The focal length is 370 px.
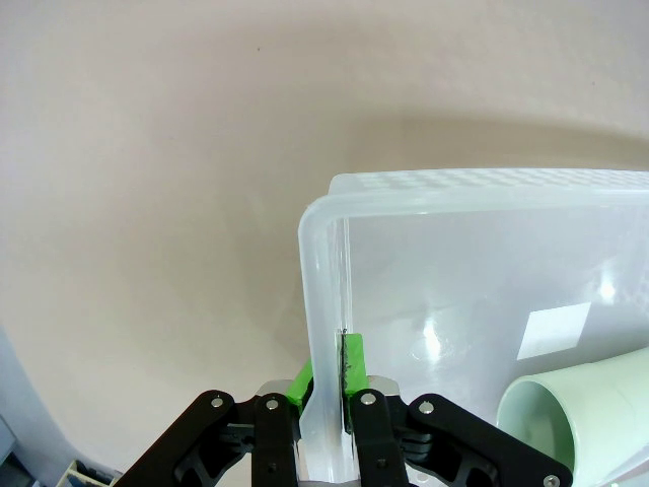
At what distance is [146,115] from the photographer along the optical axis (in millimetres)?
185

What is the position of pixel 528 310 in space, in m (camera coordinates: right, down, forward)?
(0.125, 0.038, 0.199)

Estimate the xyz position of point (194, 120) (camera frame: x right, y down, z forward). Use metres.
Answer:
(-0.071, -0.070, 0.184)

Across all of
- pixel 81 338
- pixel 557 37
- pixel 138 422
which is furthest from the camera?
pixel 138 422

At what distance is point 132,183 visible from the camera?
0.669 ft

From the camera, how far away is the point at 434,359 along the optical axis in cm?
21.4

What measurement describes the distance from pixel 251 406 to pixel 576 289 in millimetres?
203

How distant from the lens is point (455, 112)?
167mm

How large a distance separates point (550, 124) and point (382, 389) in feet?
0.517

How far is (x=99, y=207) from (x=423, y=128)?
0.676 ft

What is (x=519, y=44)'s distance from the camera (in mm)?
146

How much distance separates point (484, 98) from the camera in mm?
162

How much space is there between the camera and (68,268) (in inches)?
9.41

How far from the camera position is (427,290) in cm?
19.5

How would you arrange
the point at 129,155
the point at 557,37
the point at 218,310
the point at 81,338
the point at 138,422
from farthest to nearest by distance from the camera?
the point at 138,422
the point at 81,338
the point at 218,310
the point at 129,155
the point at 557,37

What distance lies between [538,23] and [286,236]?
0.597 ft

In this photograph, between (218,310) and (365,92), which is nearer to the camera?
(365,92)

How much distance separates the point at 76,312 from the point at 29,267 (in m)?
0.062

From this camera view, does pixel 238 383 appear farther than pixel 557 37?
Yes

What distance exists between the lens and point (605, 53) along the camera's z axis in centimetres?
13.7

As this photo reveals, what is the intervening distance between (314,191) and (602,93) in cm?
17.3

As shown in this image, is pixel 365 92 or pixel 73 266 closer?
pixel 365 92

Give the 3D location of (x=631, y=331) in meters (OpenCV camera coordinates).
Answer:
(0.234, 0.063, 0.204)
